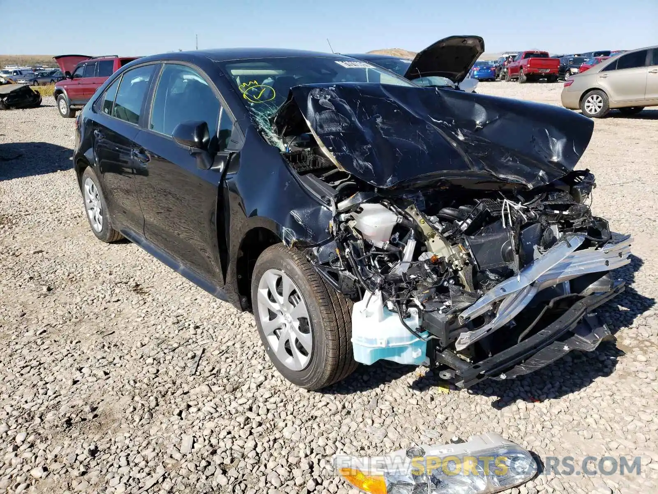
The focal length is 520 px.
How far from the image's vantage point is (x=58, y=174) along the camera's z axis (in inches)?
357

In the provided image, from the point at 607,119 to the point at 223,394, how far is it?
13.6 m

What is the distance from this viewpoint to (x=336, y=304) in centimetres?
264

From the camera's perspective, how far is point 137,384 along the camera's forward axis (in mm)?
3121

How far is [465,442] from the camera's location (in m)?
2.55

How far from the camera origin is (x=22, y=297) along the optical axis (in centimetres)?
434

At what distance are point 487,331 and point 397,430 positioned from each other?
735mm

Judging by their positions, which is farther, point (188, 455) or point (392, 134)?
point (392, 134)

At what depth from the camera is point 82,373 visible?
10.6ft

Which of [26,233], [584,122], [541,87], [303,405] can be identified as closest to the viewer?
[303,405]

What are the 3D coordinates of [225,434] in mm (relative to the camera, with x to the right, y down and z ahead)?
(-534, 965, 2693)

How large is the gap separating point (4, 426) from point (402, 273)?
2.26 metres

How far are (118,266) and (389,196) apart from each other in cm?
318

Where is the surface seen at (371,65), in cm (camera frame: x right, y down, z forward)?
(36, -152, 438)

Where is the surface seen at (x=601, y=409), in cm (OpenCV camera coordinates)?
(146, 87, 278)

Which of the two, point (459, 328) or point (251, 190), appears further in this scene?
point (251, 190)

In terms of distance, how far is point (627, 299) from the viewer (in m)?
3.89

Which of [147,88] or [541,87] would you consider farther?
[541,87]

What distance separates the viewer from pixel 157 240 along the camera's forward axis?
4117mm

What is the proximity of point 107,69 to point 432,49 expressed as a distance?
14.3 m

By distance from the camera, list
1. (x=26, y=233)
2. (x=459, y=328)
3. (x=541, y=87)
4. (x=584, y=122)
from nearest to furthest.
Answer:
(x=459, y=328) < (x=584, y=122) < (x=26, y=233) < (x=541, y=87)

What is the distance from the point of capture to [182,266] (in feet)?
12.6

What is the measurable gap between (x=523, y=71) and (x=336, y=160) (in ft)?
99.0
